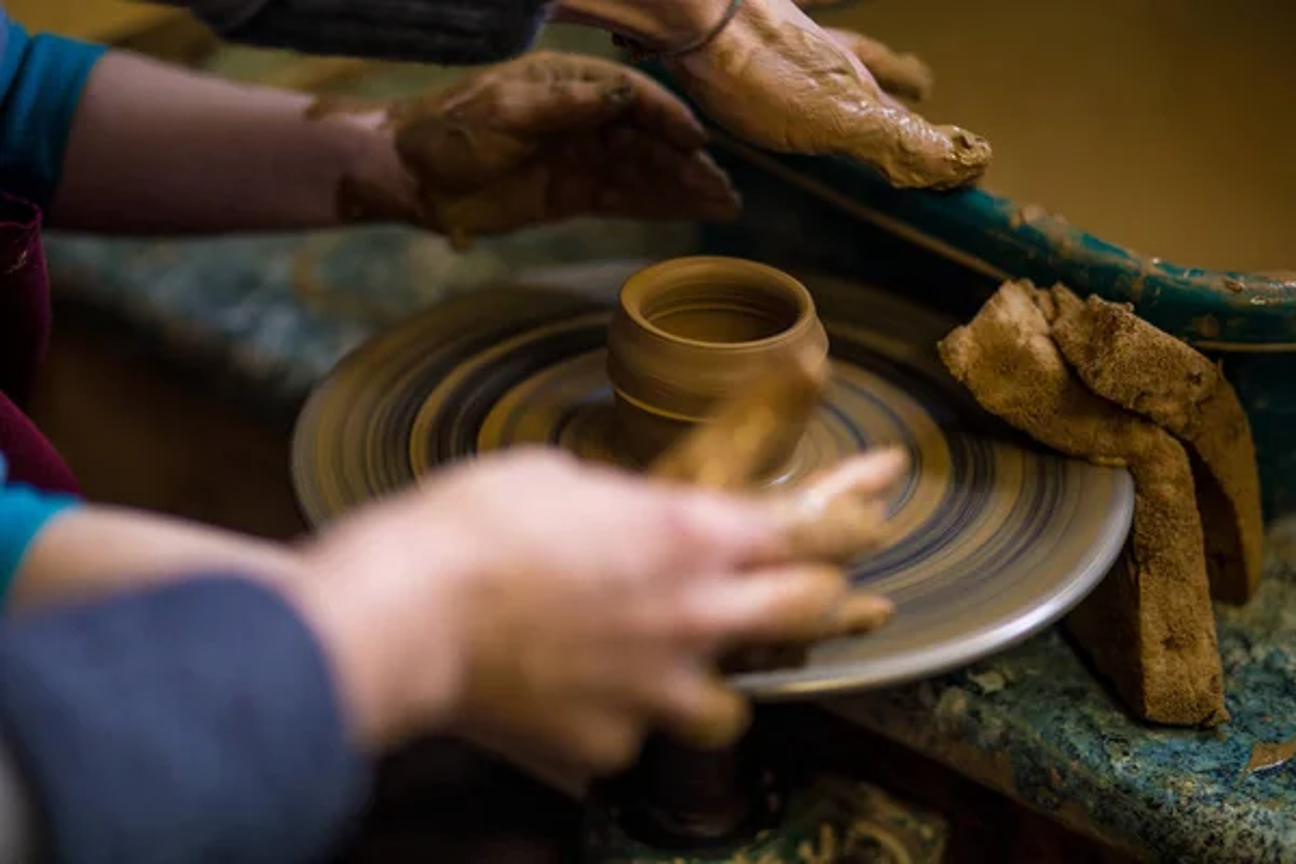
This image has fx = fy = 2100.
Give me the depth of the potter's wheel. Give it in m.
Answer: 0.832 meters.
Who's closer to the camera, the point at (x=277, y=320) or the point at (x=407, y=33)?
Answer: Should be the point at (x=407, y=33).
Need depth of the clay pot from the camera. Give it in m.
Answer: Roughly 0.731 meters.
